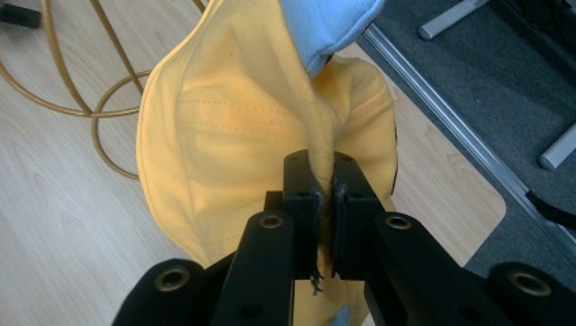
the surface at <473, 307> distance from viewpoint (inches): 1.9
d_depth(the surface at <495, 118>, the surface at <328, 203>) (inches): 45.8
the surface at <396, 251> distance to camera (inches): 2.4
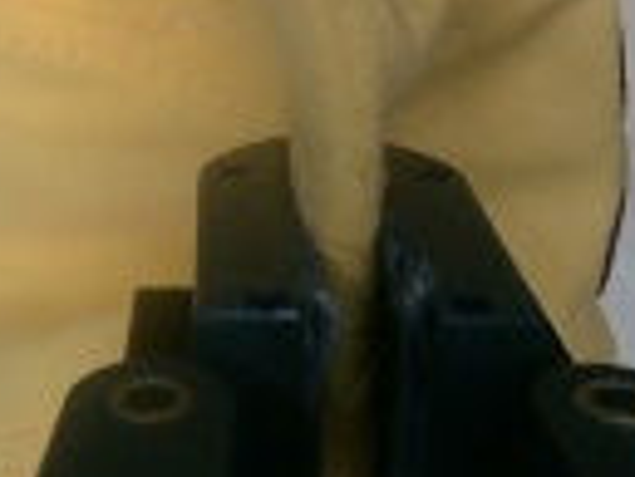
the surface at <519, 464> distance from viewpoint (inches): 3.1
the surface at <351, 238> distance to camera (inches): 3.7
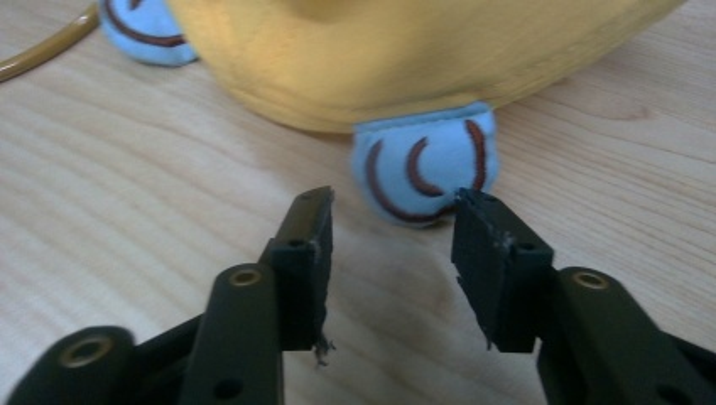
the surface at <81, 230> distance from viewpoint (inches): 4.6
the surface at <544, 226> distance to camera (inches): 4.9
